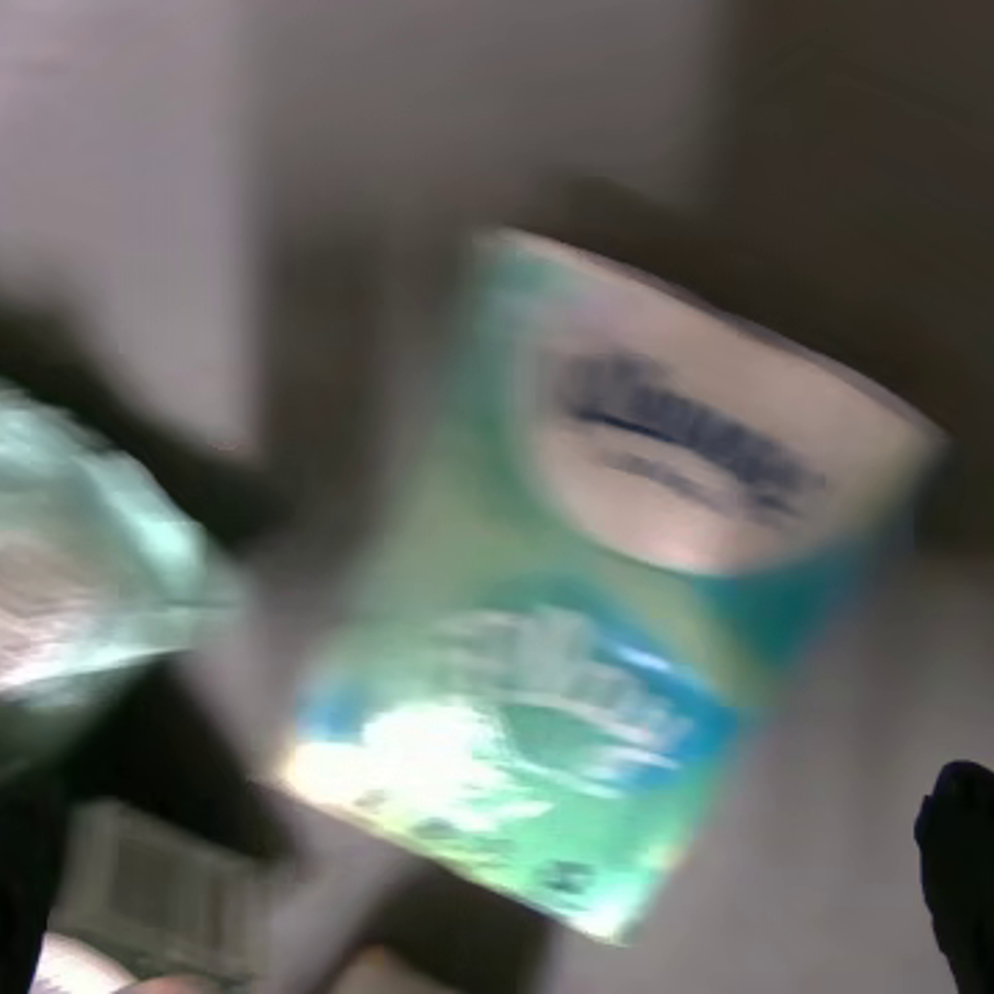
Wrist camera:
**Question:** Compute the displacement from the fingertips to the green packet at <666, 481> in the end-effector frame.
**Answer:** Right 2.1 centimeters, then up 3.1 centimeters, then forward 1.8 centimeters.

